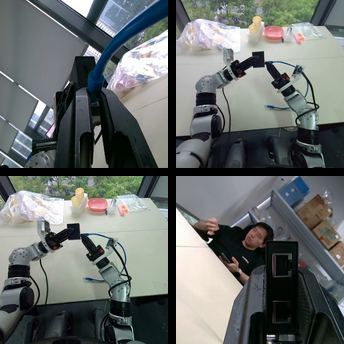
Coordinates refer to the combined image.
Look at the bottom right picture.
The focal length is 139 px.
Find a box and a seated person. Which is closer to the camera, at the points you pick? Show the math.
Box: at (281, 288), depth ≈ 8.3 cm
Seated person: at (246, 250), depth ≈ 108.8 cm
Comparison: 8.3 < 108.8
Answer: box
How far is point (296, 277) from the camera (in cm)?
8.4
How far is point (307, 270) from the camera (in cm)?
8.6
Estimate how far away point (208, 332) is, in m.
0.24
